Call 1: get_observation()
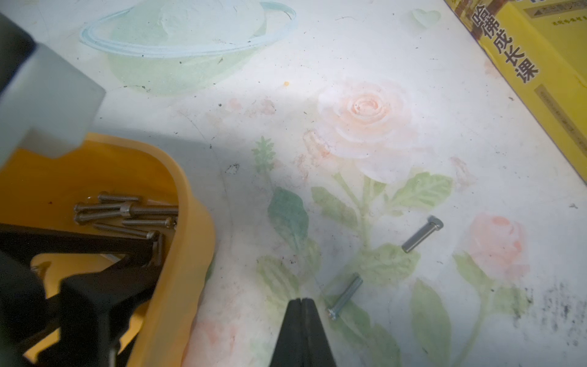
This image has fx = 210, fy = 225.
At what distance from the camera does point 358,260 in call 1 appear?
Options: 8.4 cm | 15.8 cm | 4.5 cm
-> 15.8 cm
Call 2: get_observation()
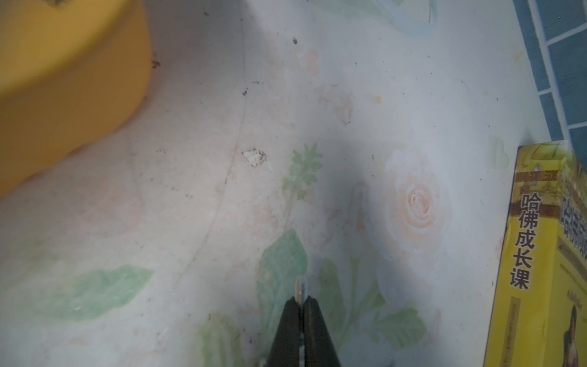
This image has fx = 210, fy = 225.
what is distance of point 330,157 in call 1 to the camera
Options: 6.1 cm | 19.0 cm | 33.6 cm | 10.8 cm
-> 19.0 cm
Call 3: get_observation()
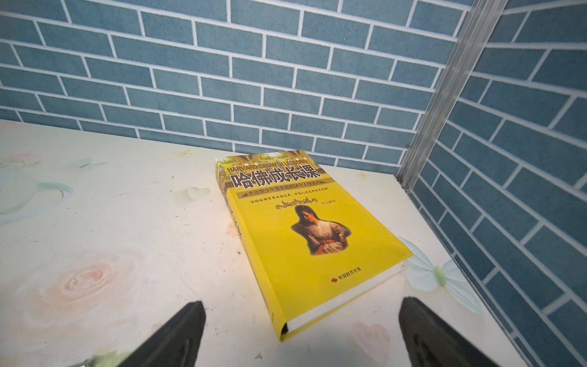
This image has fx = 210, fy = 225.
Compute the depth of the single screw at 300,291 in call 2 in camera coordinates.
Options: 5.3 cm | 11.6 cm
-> 11.6 cm
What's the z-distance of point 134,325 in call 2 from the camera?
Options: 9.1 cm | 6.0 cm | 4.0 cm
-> 9.1 cm
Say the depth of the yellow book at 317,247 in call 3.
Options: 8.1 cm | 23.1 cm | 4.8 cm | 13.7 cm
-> 23.1 cm
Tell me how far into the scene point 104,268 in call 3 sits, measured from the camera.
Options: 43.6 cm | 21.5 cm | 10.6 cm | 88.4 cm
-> 21.5 cm
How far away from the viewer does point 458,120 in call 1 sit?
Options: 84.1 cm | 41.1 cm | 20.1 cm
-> 20.1 cm
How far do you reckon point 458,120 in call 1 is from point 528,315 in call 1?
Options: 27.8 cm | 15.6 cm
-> 15.6 cm
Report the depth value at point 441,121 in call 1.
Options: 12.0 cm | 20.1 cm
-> 20.1 cm
